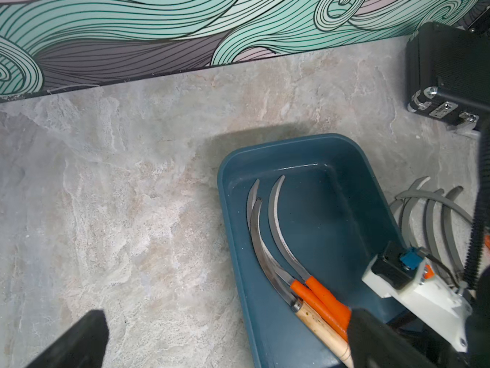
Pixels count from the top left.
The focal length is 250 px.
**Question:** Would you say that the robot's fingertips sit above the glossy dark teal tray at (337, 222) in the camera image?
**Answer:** No.

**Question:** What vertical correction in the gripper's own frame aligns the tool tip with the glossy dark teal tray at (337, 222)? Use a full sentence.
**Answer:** In the gripper's frame, the vertical correction needed to align with the glossy dark teal tray at (337, 222) is 16.5 cm down.

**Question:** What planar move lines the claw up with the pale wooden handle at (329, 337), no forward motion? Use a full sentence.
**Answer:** In the wrist camera view, aligning the jaws with the pale wooden handle at (329, 337) takes a move of 14.5 cm right and 25.8 cm down.

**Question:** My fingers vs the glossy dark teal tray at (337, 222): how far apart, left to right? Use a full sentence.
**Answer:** Taken left-right from the claw, the glossy dark teal tray at (337, 222) is located 18.7 cm right.

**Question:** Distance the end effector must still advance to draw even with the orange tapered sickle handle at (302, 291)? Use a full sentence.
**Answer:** The remaining forward travel before the fingers are even with the orange tapered sickle handle at (302, 291) is 19.4 cm.

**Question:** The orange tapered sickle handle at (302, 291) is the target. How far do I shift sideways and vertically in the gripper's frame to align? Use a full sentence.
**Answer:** To line the gripper up with the orange tapered sickle handle at (302, 291) in its own frame, it should move 11.3 cm right and 22.3 cm down.

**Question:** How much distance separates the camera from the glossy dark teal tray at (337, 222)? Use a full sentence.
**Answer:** The range from the camera to the glossy dark teal tray at (337, 222) is 41.9 cm.

